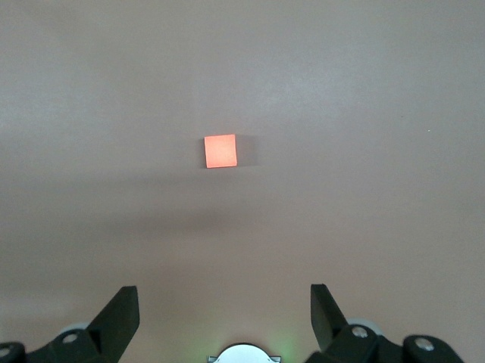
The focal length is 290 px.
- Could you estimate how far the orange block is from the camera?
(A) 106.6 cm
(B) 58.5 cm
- (B) 58.5 cm
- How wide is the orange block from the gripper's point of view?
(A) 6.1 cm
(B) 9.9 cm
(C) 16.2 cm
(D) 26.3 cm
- (A) 6.1 cm
